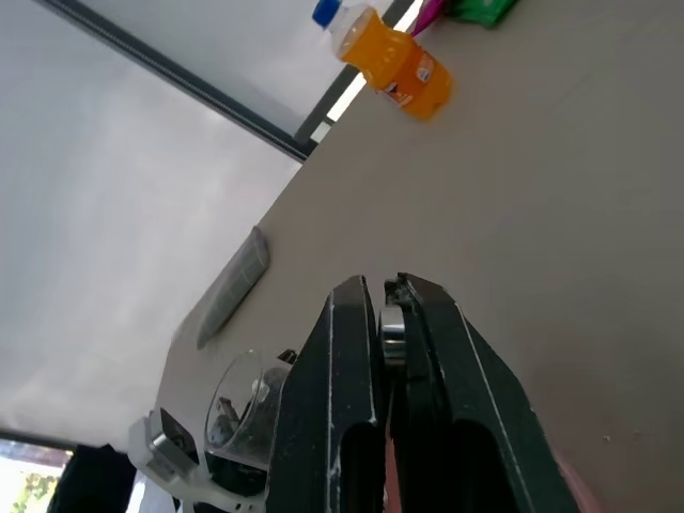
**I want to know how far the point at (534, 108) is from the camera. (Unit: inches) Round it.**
13

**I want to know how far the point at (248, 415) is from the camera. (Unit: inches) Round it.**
12

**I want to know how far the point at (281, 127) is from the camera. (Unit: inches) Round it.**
36

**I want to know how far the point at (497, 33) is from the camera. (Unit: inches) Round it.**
17

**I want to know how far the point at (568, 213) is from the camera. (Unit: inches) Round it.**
11

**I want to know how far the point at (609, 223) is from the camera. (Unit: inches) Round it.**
10

